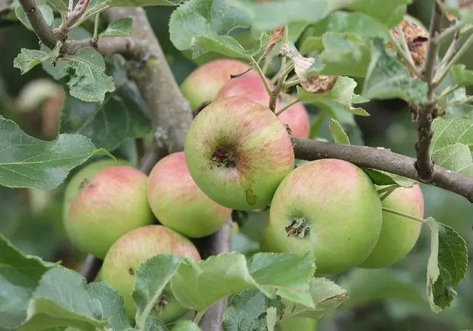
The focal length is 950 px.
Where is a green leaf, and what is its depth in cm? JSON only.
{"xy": [243, 278], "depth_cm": 51.7}
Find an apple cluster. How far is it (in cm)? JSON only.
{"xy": [235, 182], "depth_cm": 59.1}
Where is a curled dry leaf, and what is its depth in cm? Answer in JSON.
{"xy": [303, 68], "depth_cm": 55.7}
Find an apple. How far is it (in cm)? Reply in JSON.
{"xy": [326, 215], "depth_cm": 57.5}
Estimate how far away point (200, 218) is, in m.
0.67
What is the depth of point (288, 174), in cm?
59.8
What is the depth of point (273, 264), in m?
0.54
